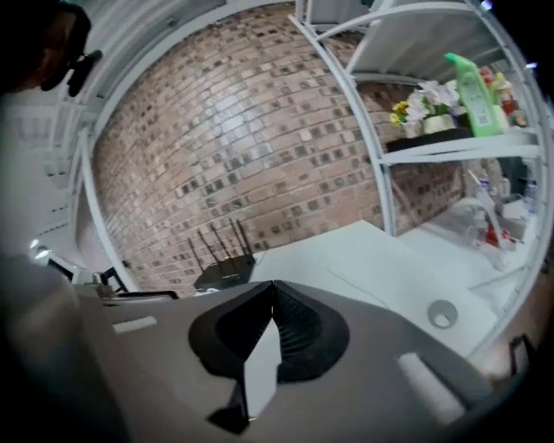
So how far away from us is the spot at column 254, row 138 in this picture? 51.8 centimetres
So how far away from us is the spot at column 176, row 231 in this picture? 68.7 centimetres
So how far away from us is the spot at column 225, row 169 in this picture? 56.6 centimetres
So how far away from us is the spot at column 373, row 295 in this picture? 22.2 centimetres
